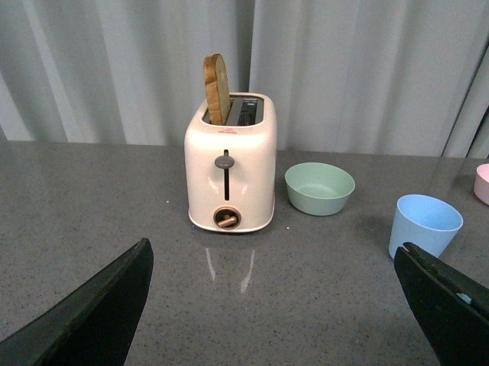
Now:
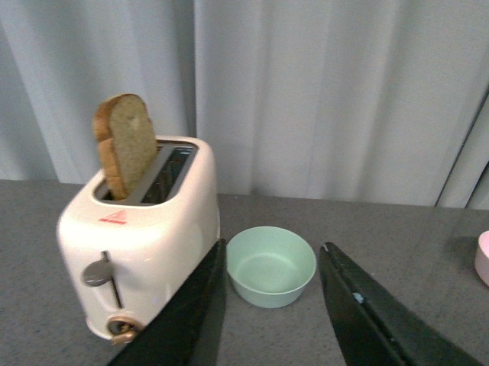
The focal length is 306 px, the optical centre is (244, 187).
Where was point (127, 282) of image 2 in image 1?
[237, 175]
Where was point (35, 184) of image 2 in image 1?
[108, 146]
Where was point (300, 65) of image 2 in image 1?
[334, 36]
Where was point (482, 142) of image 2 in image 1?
[479, 97]
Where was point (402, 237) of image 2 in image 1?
[416, 176]
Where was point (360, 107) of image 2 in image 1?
[380, 71]
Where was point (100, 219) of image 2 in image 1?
[218, 131]
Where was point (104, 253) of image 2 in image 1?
[226, 151]
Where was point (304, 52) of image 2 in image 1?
[338, 26]
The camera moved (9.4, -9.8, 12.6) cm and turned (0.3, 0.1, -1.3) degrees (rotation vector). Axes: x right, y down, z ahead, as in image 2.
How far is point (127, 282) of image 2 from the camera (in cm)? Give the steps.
Same point in image 1: (237, 175)
Lens distortion: small
Without the rotation = (237, 175) rotated by (-0.3, -0.1, 1.3) degrees = (237, 176)
Shift in x = 237 - 127 = 110 px
Pixels from centre = 237 - 244 = -7 px
Depth = (focal length * move right - pixels from centre * move ahead) / shift = (306 * 9.4 - (-7) * 12.6) / 110 = (2876.4 - (-88.2)) / 110 = 2964.6 / 110 = 27.0 cm
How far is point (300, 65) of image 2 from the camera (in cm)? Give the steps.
Same point in image 1: (334, 36)
Lens distortion: small
Without the rotation = (334, 36) rotated by (-0.3, -0.1, 1.3) degrees = (337, 40)
Shift in x = 337 - 300 = 37 px
Pixels from centre = 337 - 244 = 93 px
Depth = (focal length * move right - pixels from centre * move ahead) / shift = (306 * 9.4 - 93 * 12.6) / 37 = (2876.4 - 1171.8) / 37 = 1704.6 / 37 = 46.1 cm
